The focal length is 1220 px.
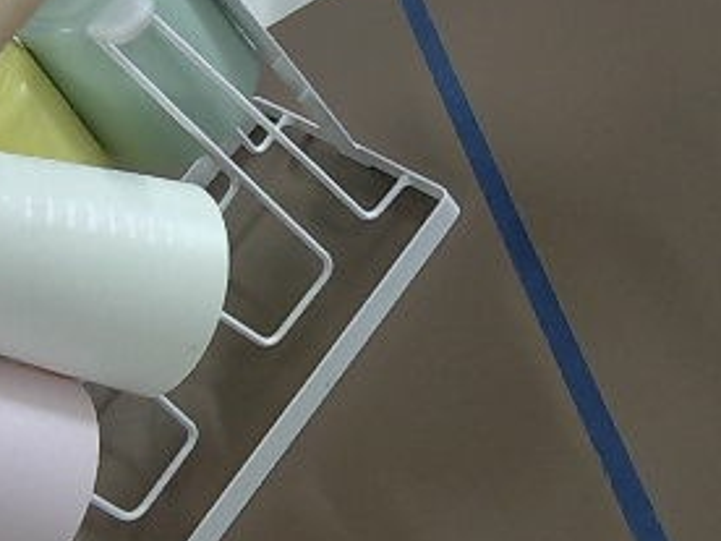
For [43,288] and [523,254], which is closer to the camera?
[43,288]

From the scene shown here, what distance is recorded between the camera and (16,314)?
37.6 centimetres

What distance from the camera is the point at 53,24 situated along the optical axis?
0.405 meters

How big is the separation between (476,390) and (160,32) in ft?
0.553

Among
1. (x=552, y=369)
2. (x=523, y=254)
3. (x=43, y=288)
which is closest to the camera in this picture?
(x=43, y=288)

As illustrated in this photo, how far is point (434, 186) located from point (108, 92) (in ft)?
0.443

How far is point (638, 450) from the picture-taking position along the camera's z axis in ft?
1.332

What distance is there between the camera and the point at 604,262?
17.62 inches

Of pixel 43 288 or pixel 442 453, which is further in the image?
pixel 442 453

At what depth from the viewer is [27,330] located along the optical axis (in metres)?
0.380

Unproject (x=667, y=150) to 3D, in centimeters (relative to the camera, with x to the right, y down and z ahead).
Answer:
(11.7, -4.6, 46.0)

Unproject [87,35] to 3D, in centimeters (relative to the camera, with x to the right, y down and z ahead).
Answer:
(-8.8, -7.6, 40.3)

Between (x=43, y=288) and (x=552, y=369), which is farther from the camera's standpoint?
(x=552, y=369)

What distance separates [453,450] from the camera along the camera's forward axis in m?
0.439

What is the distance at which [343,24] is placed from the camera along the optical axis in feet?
1.891

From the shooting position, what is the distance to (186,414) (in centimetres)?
49.9

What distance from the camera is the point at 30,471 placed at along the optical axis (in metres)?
0.380

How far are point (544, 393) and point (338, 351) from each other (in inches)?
3.32

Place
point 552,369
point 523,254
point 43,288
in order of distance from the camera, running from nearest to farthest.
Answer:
point 43,288 → point 552,369 → point 523,254

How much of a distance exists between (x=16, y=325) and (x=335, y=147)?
0.639 feet

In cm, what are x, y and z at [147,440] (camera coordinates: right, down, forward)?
(-8.7, 6.9, 50.0)

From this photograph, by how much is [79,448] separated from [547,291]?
0.178 m

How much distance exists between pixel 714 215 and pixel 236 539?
216 millimetres
